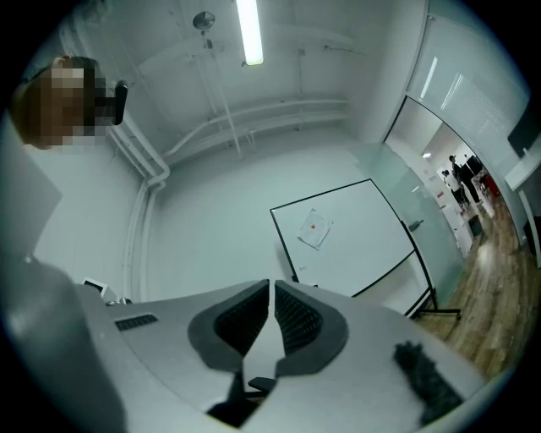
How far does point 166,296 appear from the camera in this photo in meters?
1.045

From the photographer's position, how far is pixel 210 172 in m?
1.852

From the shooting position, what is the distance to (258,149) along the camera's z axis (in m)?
2.020

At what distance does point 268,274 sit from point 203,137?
2.336 m

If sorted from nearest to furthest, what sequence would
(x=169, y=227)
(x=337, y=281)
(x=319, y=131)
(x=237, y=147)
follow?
(x=337, y=281), (x=169, y=227), (x=237, y=147), (x=319, y=131)

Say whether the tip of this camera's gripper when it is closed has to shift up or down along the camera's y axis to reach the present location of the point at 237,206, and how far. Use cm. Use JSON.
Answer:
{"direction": "up", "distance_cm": 16.7}

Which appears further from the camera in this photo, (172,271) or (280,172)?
(280,172)

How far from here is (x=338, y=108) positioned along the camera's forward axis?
2.029m

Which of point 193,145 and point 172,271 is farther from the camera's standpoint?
point 193,145

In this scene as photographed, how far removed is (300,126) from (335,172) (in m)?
1.311

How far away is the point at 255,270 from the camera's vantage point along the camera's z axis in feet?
3.820

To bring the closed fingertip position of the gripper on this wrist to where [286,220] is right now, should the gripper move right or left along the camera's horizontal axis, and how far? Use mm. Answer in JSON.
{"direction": "right", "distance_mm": 120}

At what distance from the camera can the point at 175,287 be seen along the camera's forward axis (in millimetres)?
1098

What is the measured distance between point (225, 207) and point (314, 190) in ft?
3.685

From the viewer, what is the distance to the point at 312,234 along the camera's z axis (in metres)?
0.961

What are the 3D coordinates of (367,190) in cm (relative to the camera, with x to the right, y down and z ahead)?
(96.6, -26.0, 111.1)

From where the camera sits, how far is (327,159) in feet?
5.899

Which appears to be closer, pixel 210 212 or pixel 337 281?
pixel 337 281

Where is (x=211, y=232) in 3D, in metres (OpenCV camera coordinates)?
(-0.695, 0.183, 1.379)

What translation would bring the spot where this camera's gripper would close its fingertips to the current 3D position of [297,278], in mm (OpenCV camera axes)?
(186, 383, 723)

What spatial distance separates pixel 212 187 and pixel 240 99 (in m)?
1.494

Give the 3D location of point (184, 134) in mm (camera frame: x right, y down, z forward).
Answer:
(-1481, -1391, 1688)

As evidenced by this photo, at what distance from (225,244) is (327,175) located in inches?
62.01

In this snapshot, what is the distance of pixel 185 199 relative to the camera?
5.409 ft

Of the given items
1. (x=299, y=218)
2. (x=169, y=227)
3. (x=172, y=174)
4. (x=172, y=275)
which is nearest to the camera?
(x=299, y=218)

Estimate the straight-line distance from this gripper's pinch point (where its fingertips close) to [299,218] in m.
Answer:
0.950

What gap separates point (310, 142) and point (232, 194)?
163.6 cm
